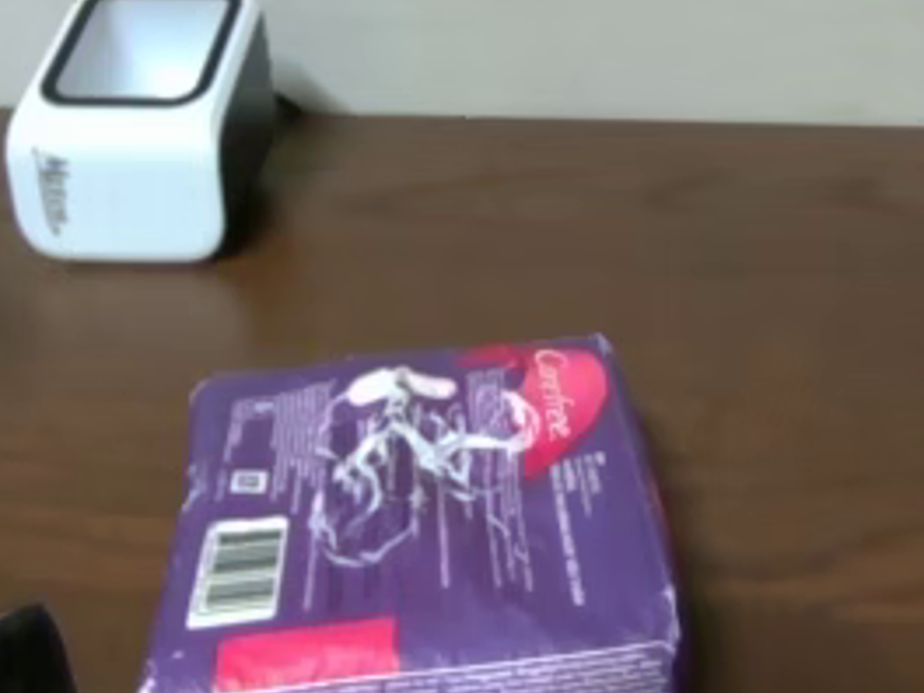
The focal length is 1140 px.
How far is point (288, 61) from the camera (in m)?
0.589
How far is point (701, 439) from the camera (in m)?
0.379
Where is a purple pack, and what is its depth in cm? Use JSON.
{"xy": [414, 645], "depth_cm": 22.6}
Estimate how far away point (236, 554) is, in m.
0.246
